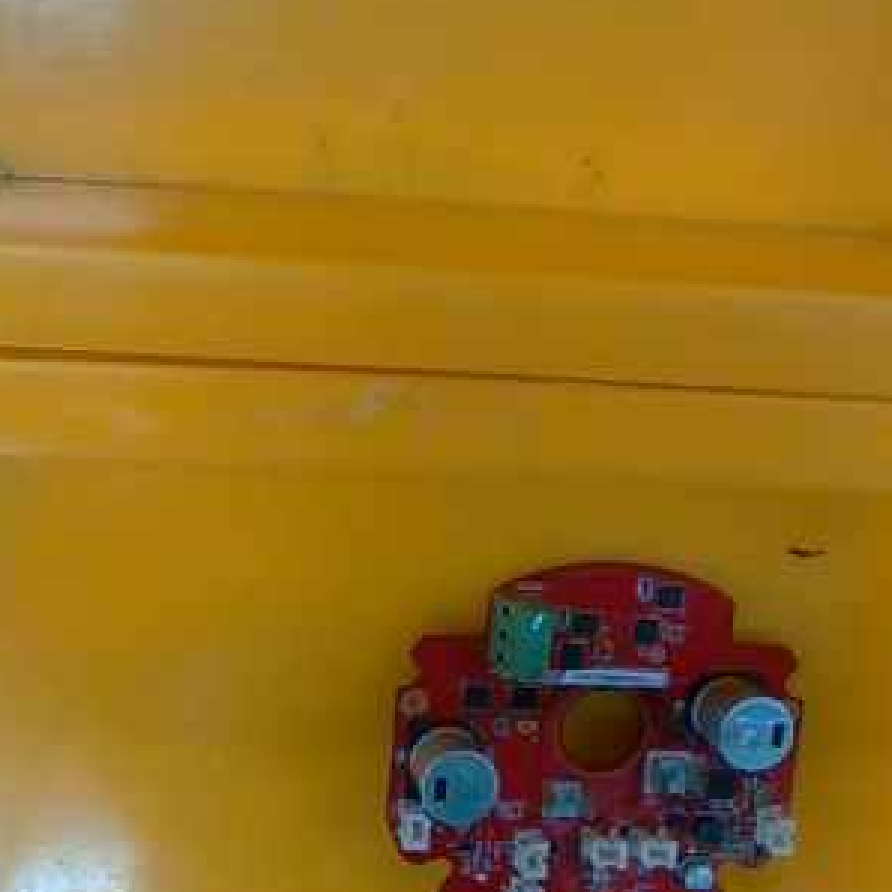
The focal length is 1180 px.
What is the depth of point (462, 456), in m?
0.176
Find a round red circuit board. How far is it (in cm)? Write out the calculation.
Position in the image: (594, 788)
Edge pixels: (394, 750), (795, 772)
Apparent span = √((795 − 394)² + (772 − 750)²) = 402 px
True span ≈ 9.1 cm
Distance from the camera = focal length × true span / apparent span = 1180 × 9.1 / 402 = 26.7 cm
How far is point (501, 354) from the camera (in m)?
0.171
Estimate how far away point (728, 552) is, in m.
0.253
